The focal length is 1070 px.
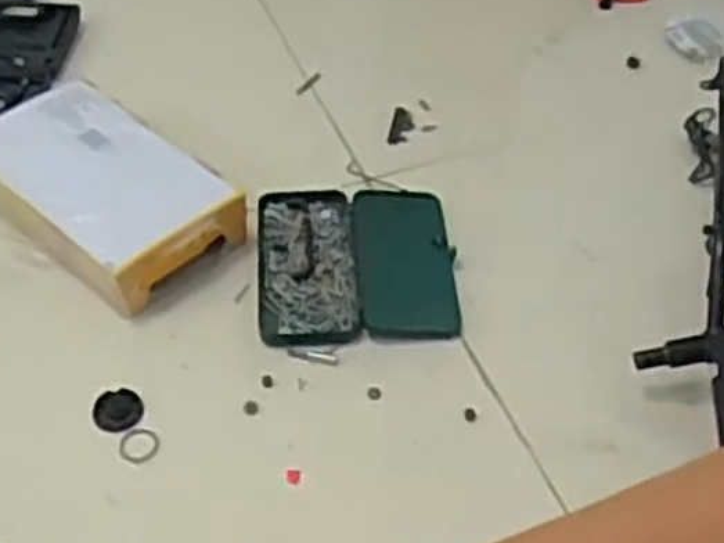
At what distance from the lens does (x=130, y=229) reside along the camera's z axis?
1.291m

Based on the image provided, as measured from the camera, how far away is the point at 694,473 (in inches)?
14.82

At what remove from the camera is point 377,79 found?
1.542 metres

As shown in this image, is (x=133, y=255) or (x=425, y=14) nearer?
(x=133, y=255)

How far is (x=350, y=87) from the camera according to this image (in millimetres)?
1537

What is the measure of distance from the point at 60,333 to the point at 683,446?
719mm

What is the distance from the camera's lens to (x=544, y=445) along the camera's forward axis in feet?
3.750

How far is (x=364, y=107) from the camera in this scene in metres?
1.527

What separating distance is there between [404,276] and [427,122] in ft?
1.021

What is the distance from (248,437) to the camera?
1170 mm

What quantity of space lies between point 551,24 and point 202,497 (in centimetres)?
97.7

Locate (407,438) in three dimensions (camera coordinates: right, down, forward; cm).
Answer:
(4.9, 18.2, 117.0)

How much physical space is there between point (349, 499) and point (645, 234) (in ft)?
1.960

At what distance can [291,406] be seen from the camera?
1199mm

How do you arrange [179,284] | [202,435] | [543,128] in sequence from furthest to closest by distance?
1. [543,128]
2. [179,284]
3. [202,435]

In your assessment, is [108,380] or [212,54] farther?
[212,54]

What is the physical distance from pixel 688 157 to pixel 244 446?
0.766 meters

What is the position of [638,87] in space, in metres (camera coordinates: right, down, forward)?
(0.414, -0.274, 1.608)

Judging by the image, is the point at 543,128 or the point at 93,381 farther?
the point at 543,128

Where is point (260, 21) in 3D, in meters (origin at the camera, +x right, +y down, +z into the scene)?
(-0.149, -0.368, 1.576)

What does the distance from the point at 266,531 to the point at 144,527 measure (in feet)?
0.403

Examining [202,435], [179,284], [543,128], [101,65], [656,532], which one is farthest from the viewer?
[101,65]

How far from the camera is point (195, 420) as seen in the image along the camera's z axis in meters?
1.174
